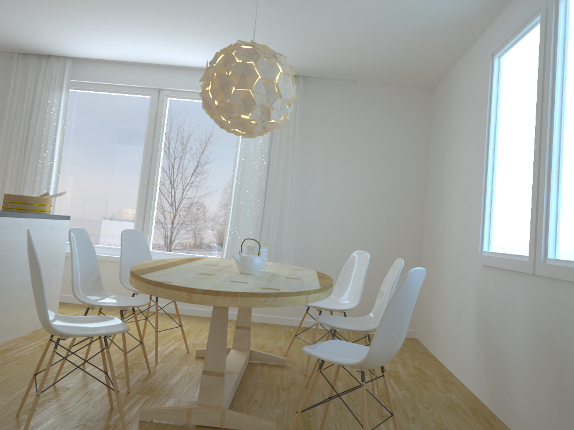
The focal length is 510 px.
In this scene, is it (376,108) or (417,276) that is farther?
(376,108)

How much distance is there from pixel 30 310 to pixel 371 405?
2.76m

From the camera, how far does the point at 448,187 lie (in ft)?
15.4

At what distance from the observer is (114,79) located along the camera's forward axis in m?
5.74

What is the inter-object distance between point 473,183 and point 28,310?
11.9 ft

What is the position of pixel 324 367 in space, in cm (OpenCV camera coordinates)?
(28, 115, 399)

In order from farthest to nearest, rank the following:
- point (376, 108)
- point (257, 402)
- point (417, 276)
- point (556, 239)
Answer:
point (376, 108) → point (257, 402) → point (556, 239) → point (417, 276)

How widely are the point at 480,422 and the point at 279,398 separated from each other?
1179 millimetres

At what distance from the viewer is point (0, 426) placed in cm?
242

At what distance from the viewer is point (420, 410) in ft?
10.5

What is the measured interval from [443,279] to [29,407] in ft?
11.1

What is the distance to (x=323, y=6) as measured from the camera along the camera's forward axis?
377 centimetres

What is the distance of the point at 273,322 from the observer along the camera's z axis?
220 inches

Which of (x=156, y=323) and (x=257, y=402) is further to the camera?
(x=156, y=323)

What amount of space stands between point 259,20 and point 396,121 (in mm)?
2126

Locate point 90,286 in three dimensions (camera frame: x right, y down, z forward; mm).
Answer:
(-1259, 458, 3337)

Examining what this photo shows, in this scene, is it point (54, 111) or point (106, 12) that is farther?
point (54, 111)

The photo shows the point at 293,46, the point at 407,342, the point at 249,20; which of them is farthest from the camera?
the point at 407,342

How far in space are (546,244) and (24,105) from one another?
5.41m

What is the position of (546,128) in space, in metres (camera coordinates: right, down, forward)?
(1.37, -0.46, 2.70)

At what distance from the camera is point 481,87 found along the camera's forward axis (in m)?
3.97

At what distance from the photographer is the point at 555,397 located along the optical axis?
8.33 ft

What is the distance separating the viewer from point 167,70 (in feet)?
18.8
